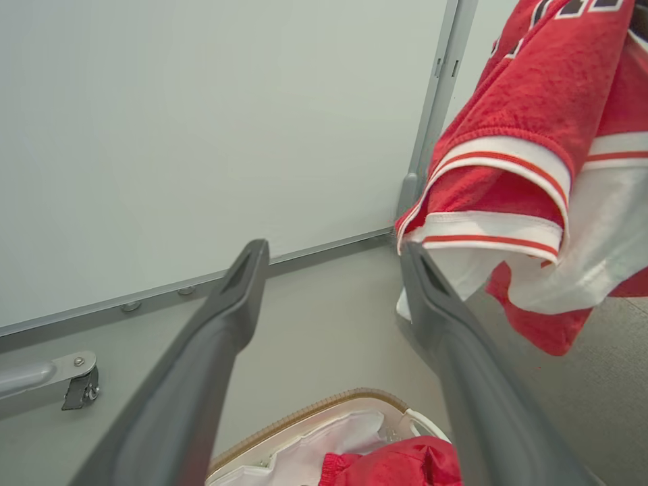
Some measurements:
Could you estimate how far point (293,291) is from the camera?
Options: 1396 millimeters | 2470 millimeters | 789 millimeters
-> 789 millimeters
How far back from the lens is point (524,42)?
Options: 167 millimeters | 355 millimeters | 756 millimeters
-> 167 millimeters
How far is point (32,368) from me, looking through this camera?
Options: 1529 millimeters | 858 millimeters | 271 millimeters | 482 millimeters
-> 482 millimeters
Point (489,104) is how far from the camera?
Options: 97 millimeters | 54 millimeters | 30 millimeters | 173 millimeters
-> 173 millimeters
Guess how far point (629,141) is from the lens.
Options: 243 millimeters | 155 millimeters
-> 155 millimeters
